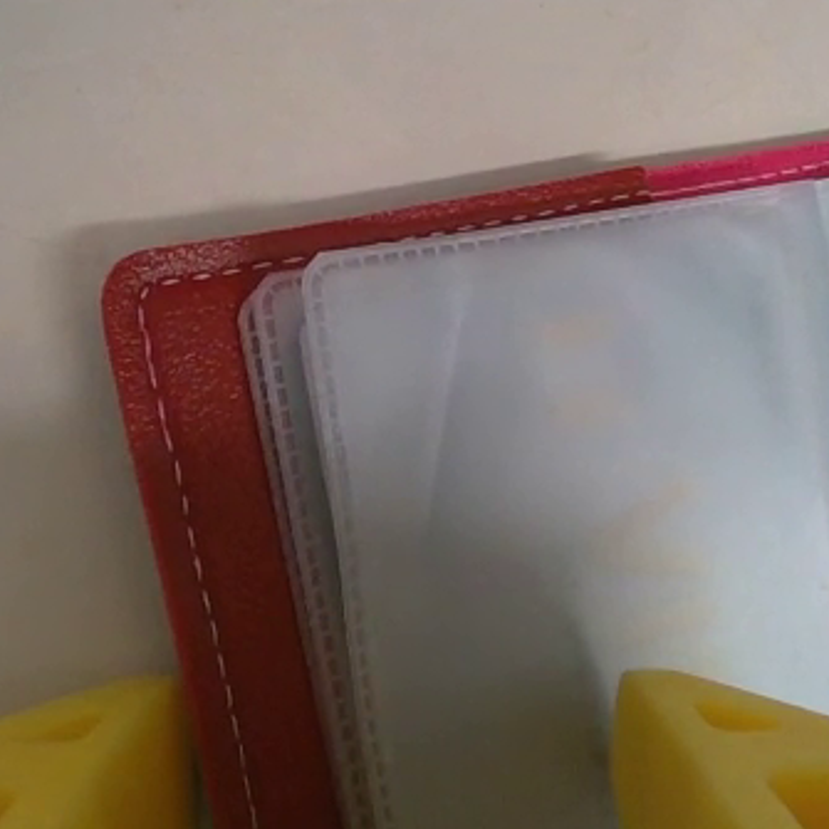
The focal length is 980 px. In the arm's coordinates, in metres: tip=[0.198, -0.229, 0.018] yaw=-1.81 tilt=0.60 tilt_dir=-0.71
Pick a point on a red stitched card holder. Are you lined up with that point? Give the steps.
Red stitched card holder: pixel (174, 298)
Where the gripper would land if it went straight down: (393, 715)
Offset right in the image ≈ -0.021 m
Offset up in the image ≈ 0.040 m
Image right, in the arm's axes = (cos(yaw), sin(yaw)) = (cos(-1.81), sin(-1.81)) = (-0.237, -0.972)
Image up, in the arm's axes = (-sin(yaw), cos(yaw)) = (0.972, -0.237)
Move = offset right * image right + offset up * image up = -0.021 * (-0.237, -0.972) + 0.040 * (0.972, -0.237) = (0.044, 0.011) m
Goal = tip + move = (0.198, -0.229) + (0.044, 0.011) = (0.242, -0.218) m
Length of the move = sqrt(0.044^2 + 0.011^2) = 0.045 m
Lined up (within 0.02 m)? 0.045 >= 0.02, so no
